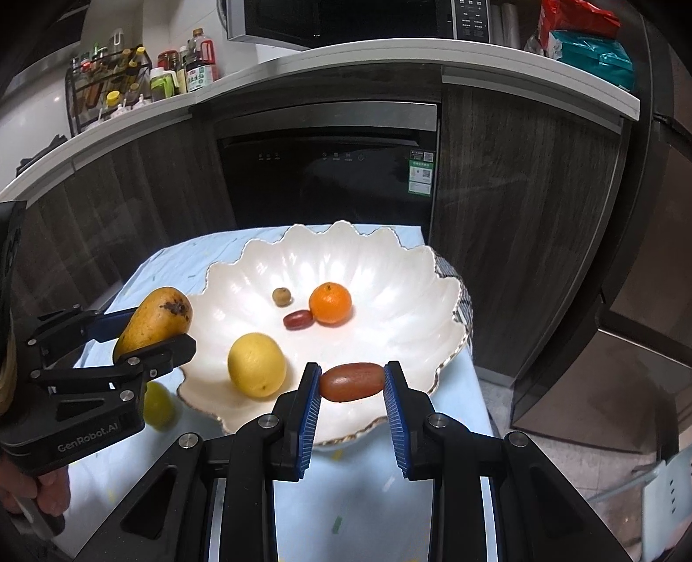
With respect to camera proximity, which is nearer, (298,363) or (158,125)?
(298,363)

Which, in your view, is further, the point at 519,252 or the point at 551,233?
the point at 519,252

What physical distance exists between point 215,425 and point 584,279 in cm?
63.8

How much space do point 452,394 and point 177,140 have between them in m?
0.81

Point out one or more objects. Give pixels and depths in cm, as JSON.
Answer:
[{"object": "small brown longan", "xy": [281, 296], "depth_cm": 31.8}, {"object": "tangerine", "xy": [330, 303], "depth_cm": 28.1}, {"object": "yellow lemon", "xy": [256, 364], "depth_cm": 20.5}, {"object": "red-brown date", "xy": [352, 381], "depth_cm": 11.0}, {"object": "dark red date", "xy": [298, 319], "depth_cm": 28.8}]

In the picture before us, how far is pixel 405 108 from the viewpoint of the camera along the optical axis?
0.39m

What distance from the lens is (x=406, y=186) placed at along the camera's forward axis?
1.579ft

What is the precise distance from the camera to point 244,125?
557mm

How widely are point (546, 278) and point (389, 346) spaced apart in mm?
391

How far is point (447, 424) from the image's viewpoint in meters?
0.07

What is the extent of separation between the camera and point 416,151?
1.405 feet

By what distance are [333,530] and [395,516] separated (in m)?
0.05

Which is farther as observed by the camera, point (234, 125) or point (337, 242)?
point (234, 125)

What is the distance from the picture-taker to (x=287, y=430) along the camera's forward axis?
71mm

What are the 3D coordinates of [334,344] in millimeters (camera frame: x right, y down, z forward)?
(-12, 66, 277)

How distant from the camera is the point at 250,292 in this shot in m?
0.33

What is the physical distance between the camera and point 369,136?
45.5 cm

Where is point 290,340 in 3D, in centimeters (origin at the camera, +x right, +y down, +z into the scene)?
(-6.0, 6.4, 28.5)
